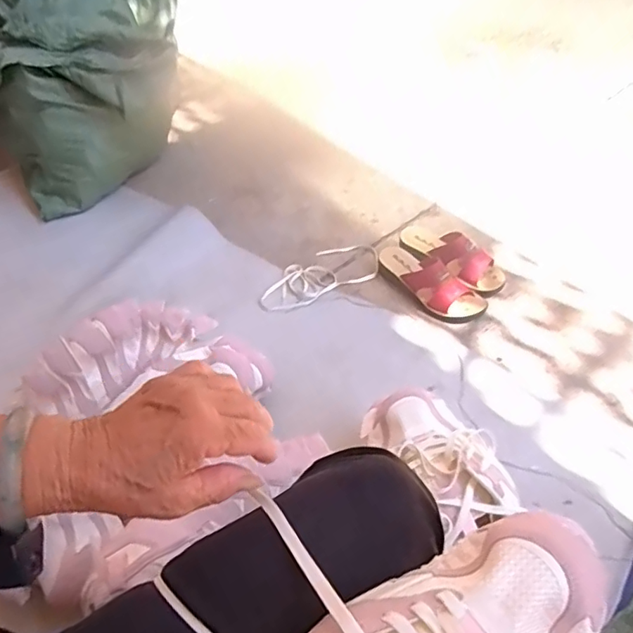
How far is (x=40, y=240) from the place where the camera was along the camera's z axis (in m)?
1.208

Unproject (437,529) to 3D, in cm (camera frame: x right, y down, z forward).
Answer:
(8.2, 14.5, 37.4)

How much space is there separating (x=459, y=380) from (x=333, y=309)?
26.6 cm

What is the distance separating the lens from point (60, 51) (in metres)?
1.076

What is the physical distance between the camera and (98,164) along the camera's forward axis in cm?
118.3

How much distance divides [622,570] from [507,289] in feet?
1.680

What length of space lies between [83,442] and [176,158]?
1167 millimetres

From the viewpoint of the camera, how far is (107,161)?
46.70 inches

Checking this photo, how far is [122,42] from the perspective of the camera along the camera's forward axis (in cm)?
112.4

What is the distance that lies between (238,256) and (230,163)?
1.130 feet

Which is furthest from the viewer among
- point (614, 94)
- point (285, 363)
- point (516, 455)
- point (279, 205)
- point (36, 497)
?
point (614, 94)

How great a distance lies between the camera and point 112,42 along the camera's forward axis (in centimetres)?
110.9

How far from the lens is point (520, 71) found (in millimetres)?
1693

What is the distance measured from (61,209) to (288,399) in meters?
0.710

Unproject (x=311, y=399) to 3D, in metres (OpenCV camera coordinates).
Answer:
(-0.008, 0.139, 0.923)

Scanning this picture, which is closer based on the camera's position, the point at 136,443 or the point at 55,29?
the point at 136,443

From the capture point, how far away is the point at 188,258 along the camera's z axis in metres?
1.102

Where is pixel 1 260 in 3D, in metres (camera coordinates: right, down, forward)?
(-0.689, -0.122, 1.201)

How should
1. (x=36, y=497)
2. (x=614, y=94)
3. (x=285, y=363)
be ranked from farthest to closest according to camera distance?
(x=614, y=94), (x=285, y=363), (x=36, y=497)

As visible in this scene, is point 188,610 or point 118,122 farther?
point 118,122

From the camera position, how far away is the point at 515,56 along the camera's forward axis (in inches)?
68.30

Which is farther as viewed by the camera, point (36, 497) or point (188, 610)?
point (188, 610)

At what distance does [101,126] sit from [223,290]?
1.408 ft
